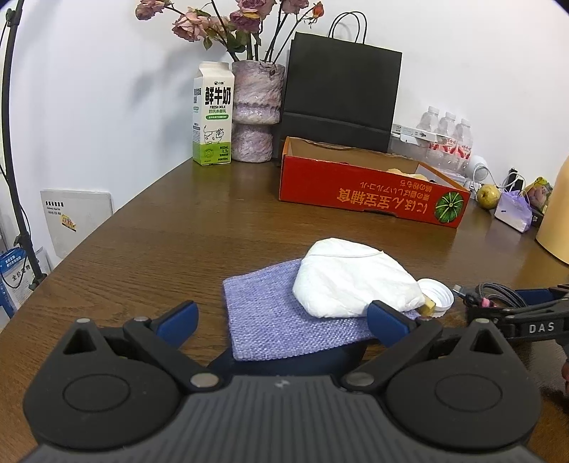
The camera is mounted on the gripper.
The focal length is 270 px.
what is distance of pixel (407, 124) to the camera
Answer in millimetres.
~643 millimetres
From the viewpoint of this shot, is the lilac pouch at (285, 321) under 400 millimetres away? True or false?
True
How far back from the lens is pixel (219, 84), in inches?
~18.8 inches
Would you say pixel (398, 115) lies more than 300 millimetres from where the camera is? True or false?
True
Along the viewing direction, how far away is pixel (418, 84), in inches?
~22.9 inches
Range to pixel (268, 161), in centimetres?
~62.0 centimetres
